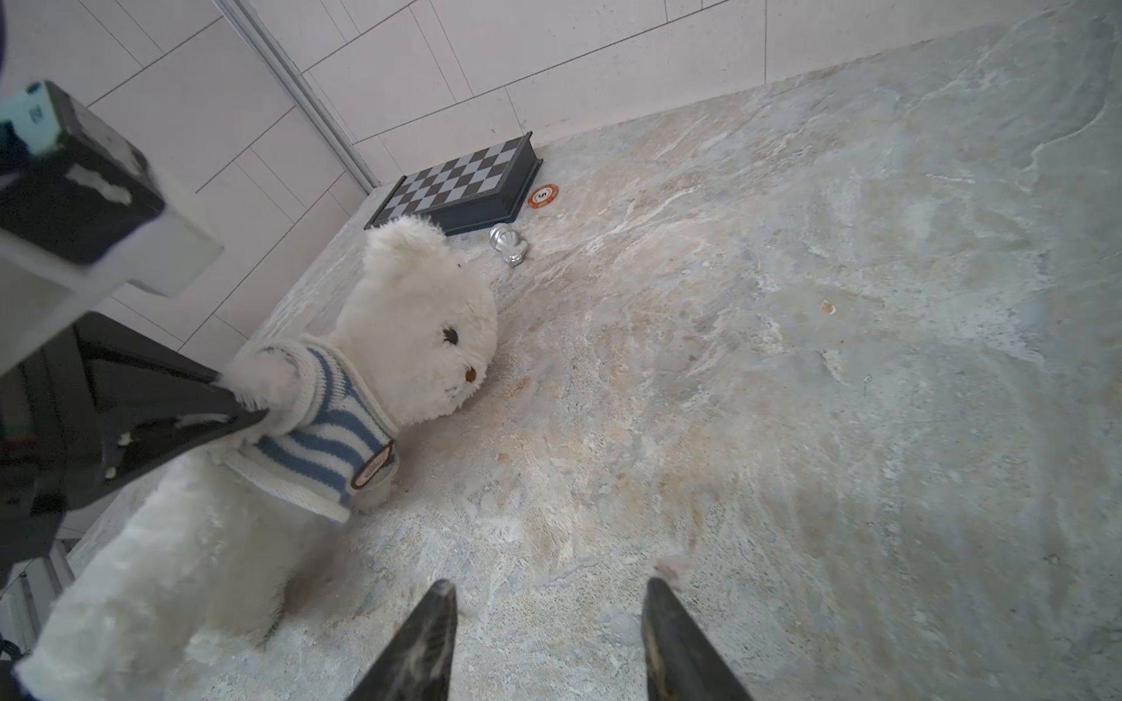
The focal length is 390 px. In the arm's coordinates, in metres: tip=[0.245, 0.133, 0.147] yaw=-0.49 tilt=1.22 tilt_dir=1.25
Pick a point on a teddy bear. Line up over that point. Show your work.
Teddy bear: at (418, 328)
Where the gripper would land: (653, 672)
Offset right in the picture: about -0.110 m
Offset up in the picture: about 0.184 m
Picture right, in the arm's axes = (cos(yaw), sin(yaw)) = (cos(-0.49), sin(-0.49)) = (0.882, -0.471)
Picture up, in the arm's axes = (-sin(yaw), cos(yaw)) = (0.471, 0.882)
Move = offset right * picture right + offset up * picture up = -0.110 * (0.882, -0.471) + 0.184 * (0.471, 0.882) = (-0.010, 0.214) m
New position = tip + move = (0.245, 0.133) + (-0.010, 0.214) = (0.235, 0.347) m
Distance to move = sqrt((-0.010)^2 + 0.214^2) = 0.214 m
Already lined up (within 0.02 m)? 0.214 >= 0.02, so no
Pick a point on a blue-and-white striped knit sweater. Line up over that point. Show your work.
Blue-and-white striped knit sweater: at (328, 437)
Where the gripper would land: (653, 672)
Offset right in the picture: about -0.158 m
Offset up in the picture: about 0.111 m
Picture right, in the arm's axes = (cos(yaw), sin(yaw)) = (cos(-0.49), sin(-0.49)) = (0.882, -0.471)
Picture up, in the arm's axes = (-sin(yaw), cos(yaw)) = (0.471, 0.882)
Move = offset right * picture right + offset up * picture up = -0.158 * (0.882, -0.471) + 0.111 * (0.471, 0.882) = (-0.087, 0.172) m
New position = tip + move = (0.245, 0.133) + (-0.087, 0.172) = (0.158, 0.305) m
Distance to move = sqrt((-0.087)^2 + 0.172^2) = 0.193 m
Already lined up (within 0.02 m)? 0.193 >= 0.02, so no
